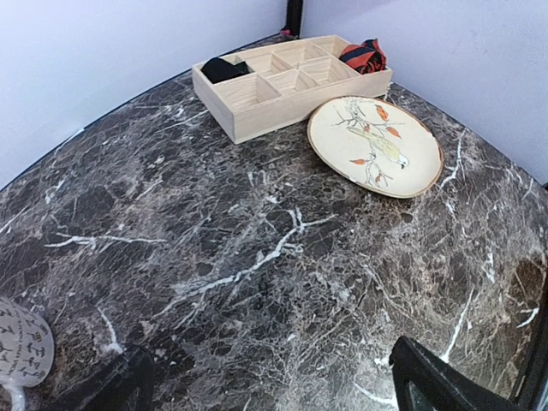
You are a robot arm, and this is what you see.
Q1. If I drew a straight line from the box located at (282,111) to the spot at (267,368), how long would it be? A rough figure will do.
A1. 32cm

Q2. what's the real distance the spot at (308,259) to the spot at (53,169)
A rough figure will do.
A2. 39cm

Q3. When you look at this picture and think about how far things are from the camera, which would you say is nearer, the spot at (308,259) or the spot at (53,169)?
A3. the spot at (308,259)

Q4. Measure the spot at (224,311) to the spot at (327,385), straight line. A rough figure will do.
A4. 12cm

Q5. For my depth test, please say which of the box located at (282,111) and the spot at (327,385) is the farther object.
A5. the box located at (282,111)

